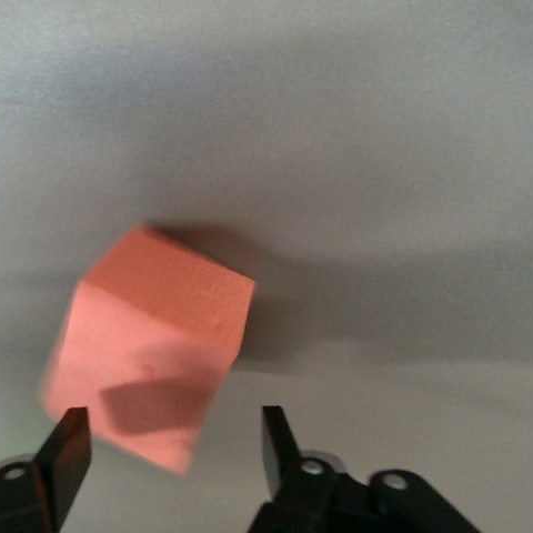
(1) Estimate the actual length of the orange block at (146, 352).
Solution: ~8.5 centimeters
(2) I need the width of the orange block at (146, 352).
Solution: ~5.9 centimeters
